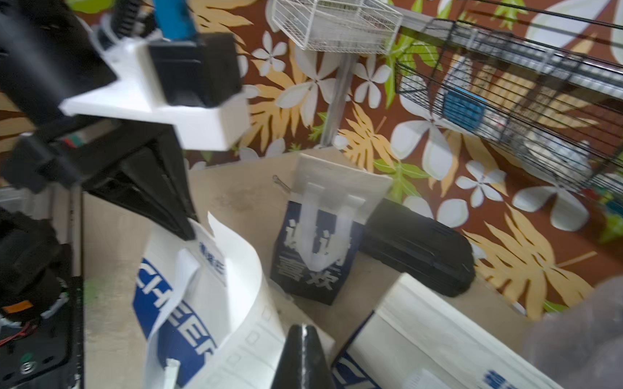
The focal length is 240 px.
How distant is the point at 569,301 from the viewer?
0.483 metres

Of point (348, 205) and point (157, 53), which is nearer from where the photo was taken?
point (157, 53)

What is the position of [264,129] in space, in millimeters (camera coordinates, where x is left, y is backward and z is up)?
(148, -761, 188)

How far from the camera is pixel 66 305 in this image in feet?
1.113

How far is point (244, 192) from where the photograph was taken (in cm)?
61.3

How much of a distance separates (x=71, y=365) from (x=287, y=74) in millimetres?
701

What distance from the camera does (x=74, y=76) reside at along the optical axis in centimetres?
13.0

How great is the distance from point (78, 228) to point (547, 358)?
70.9 cm

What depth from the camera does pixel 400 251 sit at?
0.493 metres

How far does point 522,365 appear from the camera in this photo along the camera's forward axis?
5.52 inches

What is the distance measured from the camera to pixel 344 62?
30.39 inches

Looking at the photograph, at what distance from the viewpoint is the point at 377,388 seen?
0.603 ft

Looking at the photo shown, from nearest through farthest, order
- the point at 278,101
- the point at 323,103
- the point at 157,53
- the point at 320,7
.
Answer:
the point at 157,53 → the point at 320,7 → the point at 278,101 → the point at 323,103

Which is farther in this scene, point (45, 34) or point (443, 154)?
point (443, 154)

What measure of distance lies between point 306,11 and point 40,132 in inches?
19.06

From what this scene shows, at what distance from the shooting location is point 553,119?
1.477ft

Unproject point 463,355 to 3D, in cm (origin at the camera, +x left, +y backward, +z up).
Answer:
(-9.4, -15.3, -9.3)

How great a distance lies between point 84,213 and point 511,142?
77.3 cm

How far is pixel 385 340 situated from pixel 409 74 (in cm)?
63.6

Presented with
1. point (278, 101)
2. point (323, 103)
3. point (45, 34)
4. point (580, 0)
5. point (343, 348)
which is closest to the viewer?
point (45, 34)

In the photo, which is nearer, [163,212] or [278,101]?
[163,212]

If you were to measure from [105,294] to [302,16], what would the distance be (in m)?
0.577

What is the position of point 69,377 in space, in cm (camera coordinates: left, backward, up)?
(30.9, -29.0, -21.8)
